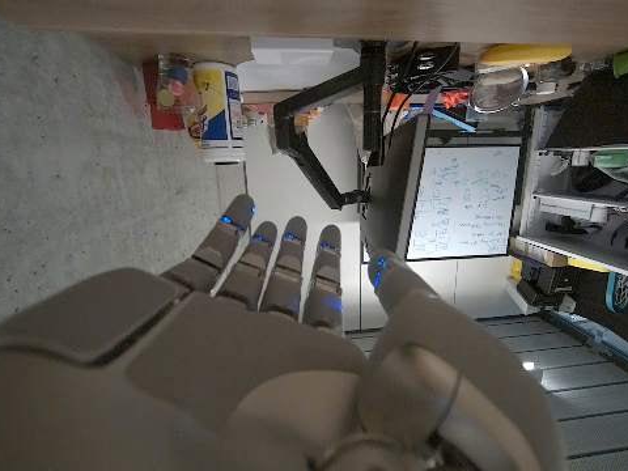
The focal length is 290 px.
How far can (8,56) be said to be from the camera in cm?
43.6

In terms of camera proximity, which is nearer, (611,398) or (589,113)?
(589,113)

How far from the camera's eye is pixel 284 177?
2158 millimetres

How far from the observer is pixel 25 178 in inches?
17.53

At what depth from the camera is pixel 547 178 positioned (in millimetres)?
2090

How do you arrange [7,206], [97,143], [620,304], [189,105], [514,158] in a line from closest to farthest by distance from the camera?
[7,206] < [97,143] < [189,105] < [620,304] < [514,158]

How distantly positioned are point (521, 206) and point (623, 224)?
597 mm

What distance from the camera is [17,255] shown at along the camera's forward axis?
0.424 m

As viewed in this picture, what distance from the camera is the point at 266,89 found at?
92.3 cm

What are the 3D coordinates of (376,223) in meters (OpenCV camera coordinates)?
(0.170, -0.031, 0.770)

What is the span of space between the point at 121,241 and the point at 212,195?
2.383 ft

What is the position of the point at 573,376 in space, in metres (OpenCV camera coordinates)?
(1.809, 0.905, 1.862)

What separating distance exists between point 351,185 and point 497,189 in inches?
43.08

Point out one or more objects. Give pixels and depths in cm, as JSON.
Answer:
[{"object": "whiteboard", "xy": [459, 203], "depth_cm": 207.3}]

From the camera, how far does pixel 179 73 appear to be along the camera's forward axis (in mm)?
676

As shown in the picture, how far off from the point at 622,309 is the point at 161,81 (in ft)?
8.419

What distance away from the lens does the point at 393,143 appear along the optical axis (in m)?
0.700

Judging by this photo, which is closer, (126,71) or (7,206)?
(7,206)
